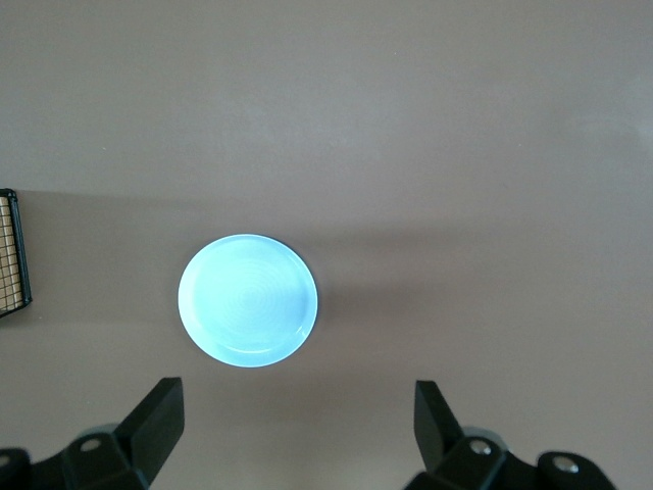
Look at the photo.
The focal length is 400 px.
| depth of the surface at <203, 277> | 53.5 centimeters |
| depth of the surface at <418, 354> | 55.9 centimeters |
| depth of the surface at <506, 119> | 50.7 centimeters |
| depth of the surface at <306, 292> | 54.0 centimeters |
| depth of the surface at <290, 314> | 54.5 centimeters |
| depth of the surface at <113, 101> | 49.7 centimeters |
